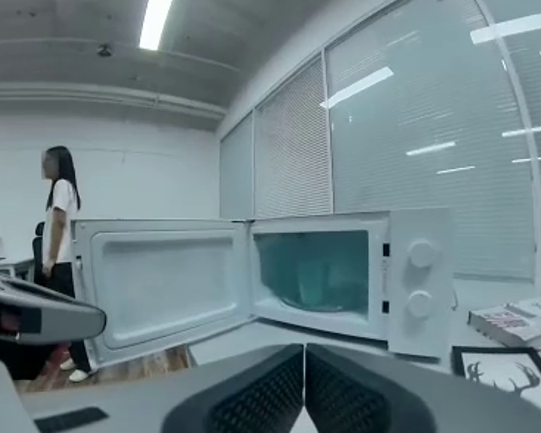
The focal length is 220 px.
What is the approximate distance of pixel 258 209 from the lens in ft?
7.445

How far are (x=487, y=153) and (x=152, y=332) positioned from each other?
1.225 meters

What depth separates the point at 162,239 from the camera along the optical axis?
0.397 metres

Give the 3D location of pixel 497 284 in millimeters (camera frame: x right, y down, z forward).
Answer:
(845, 246, 553)

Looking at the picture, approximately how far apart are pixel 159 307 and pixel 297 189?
146.9 centimetres

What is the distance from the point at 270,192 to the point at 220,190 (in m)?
1.431

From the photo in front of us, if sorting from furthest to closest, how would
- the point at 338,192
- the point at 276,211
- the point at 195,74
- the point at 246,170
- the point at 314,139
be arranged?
the point at 195,74
the point at 246,170
the point at 276,211
the point at 314,139
the point at 338,192

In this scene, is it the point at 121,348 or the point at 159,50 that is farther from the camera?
the point at 159,50

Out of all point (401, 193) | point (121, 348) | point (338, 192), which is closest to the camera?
point (121, 348)

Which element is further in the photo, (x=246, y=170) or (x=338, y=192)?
(x=246, y=170)

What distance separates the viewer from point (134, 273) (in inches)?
14.16

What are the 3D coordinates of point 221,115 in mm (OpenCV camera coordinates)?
(-733, -1478, 3172)

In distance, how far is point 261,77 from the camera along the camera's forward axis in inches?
89.92

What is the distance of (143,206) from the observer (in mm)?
2905

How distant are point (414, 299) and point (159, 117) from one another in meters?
3.767

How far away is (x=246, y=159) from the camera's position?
2521 millimetres

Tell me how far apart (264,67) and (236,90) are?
2.341 ft

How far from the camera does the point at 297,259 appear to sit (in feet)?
1.609

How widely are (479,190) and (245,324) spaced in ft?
3.304

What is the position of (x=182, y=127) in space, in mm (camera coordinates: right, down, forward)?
(-1349, -1344, 3239)

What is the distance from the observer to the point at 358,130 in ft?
4.037

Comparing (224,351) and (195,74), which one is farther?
(195,74)

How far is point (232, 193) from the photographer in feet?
9.463
